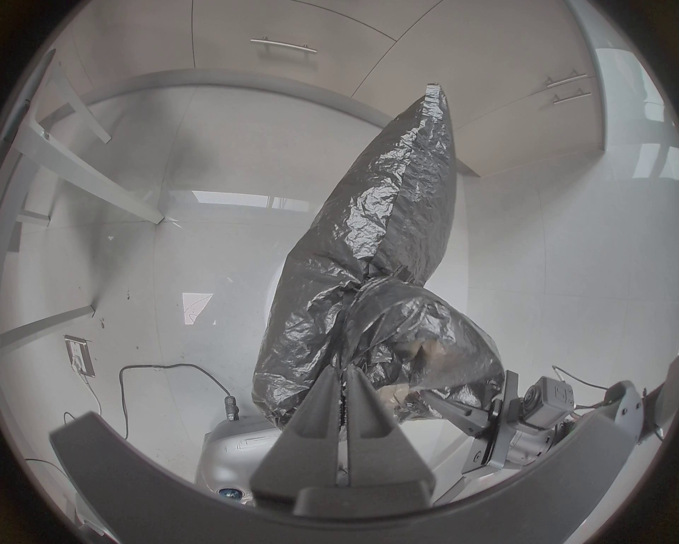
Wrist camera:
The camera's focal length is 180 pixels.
depth of the surface at (490, 272)
Answer in cm.
Answer: The z-distance from the camera to the surface at (490, 272) is 75.0 cm.
depth of the surface at (261, 111)
Answer in cm.
Answer: The z-distance from the camera to the surface at (261, 111) is 41.5 cm.
depth of the surface at (314, 183)
Answer in cm.
Answer: The z-distance from the camera to the surface at (314, 183) is 49.7 cm.
depth of the surface at (215, 315)
Answer in cm.
Answer: The z-distance from the camera to the surface at (215, 315) is 39.1 cm.
depth of the surface at (364, 123)
Answer in cm.
Answer: The z-distance from the camera to the surface at (364, 123) is 57.0 cm.
depth of the surface at (201, 248)
Answer in cm.
Answer: The z-distance from the camera to the surface at (201, 248) is 37.7 cm.
Tell me the distance from the viewpoint to the surface at (219, 369). Answer in cm.
Answer: Relative to the camera, the surface at (219, 369) sits at a depth of 38.9 cm.
